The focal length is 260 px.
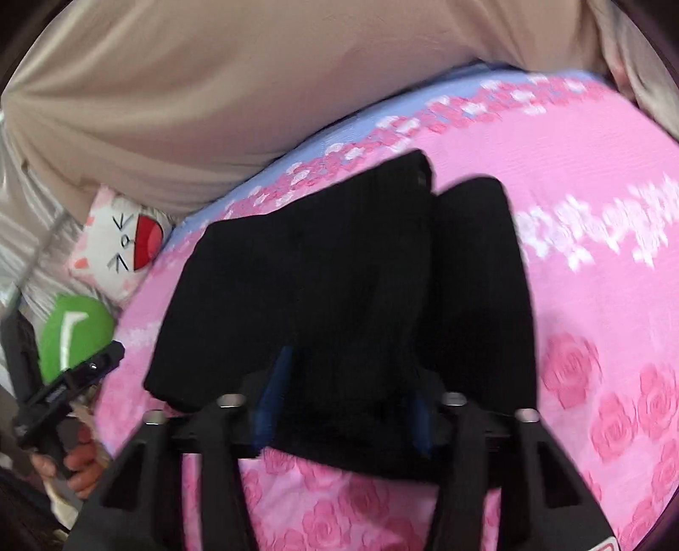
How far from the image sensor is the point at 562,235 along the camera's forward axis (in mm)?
124

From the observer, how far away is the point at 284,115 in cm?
39.9

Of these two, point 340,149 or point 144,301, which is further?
point 144,301

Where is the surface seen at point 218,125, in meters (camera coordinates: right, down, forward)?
(-0.233, -0.305, 0.392)

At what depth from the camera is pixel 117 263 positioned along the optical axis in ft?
2.01

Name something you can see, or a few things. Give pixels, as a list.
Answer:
- green cushion (74,331)

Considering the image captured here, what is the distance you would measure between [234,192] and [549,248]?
0.66 meters

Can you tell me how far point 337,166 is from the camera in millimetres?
360

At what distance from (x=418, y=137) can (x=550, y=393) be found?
0.32 meters

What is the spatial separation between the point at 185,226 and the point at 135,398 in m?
0.60

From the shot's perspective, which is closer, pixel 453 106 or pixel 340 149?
pixel 453 106

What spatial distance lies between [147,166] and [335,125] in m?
0.50

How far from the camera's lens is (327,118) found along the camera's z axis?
16.84 inches

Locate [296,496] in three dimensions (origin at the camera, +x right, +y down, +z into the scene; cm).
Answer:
(-2.6, 12.6, 11.6)

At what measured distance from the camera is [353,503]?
102mm

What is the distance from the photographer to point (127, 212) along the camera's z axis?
2.068 feet

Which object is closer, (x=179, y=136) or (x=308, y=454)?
(x=308, y=454)

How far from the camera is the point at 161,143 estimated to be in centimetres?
42.5
